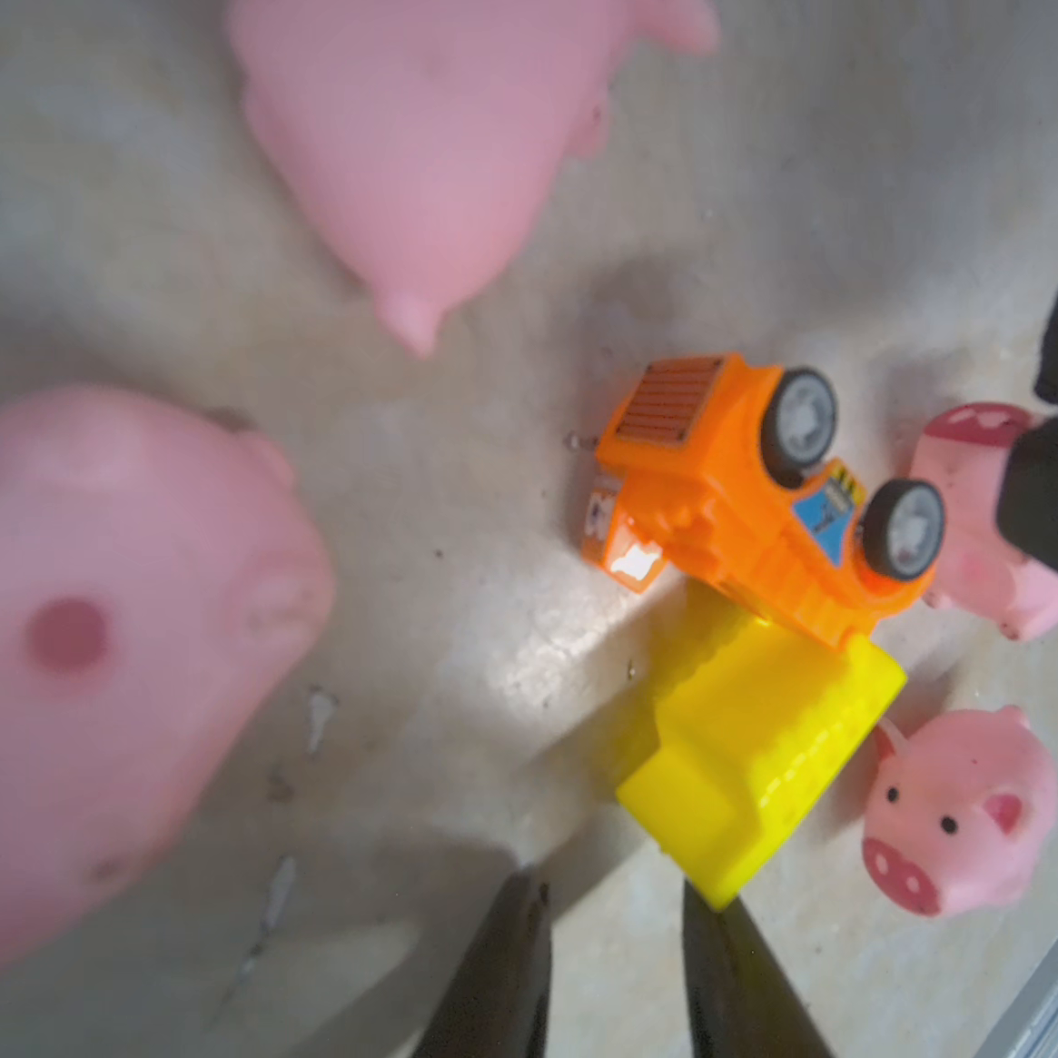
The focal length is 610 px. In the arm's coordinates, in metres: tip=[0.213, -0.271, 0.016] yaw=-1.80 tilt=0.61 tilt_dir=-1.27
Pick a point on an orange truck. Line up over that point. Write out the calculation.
Orange truck: at (743, 498)
Going straight down, the gripper lands at: (583, 868)
Error right in the picture ≈ 0.004 m
Error up in the picture ≈ 0.057 m
Picture right, in the arm's axes = (cos(yaw), sin(yaw)) = (cos(-1.80), sin(-1.80)) = (-0.227, -0.974)
Picture up, in the arm's axes = (-sin(yaw), cos(yaw)) = (0.974, -0.227)
Move = error right × picture right + error up × picture up = 0.004 × (-0.227, -0.974) + 0.057 × (0.974, -0.227) = (0.055, -0.017) m
Target = tip + move = (0.213, -0.271) + (0.055, -0.017) = (0.268, -0.288) m
Length of the move = √(0.055² + (-0.017)²) = 0.058 m
Already lined up (within 0.02 m)? 0.058 ≥ 0.02, so no
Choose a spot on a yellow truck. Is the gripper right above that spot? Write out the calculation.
Yellow truck: at (752, 761)
Going straight down, the gripper lands at: (583, 868)
Error right in the picture ≈ 0.009 m
Error up in the picture ≈ 0.026 m
Picture right, in the arm's axes = (cos(yaw), sin(yaw)) = (cos(-1.80), sin(-1.80)) = (-0.227, -0.974)
Picture up, in the arm's axes = (-sin(yaw), cos(yaw)) = (0.974, -0.227)
Move = error right × picture right + error up × picture up = 0.009 × (-0.227, -0.974) + 0.026 × (0.974, -0.227) = (0.023, -0.015) m
Target = tip + move = (0.213, -0.271) + (0.023, -0.015) = (0.236, -0.286) m
Length of the move = √(0.023² + (-0.015)²) = 0.027 m
Lined up (within 0.02 m)? 0.027 ≥ 0.02, so no
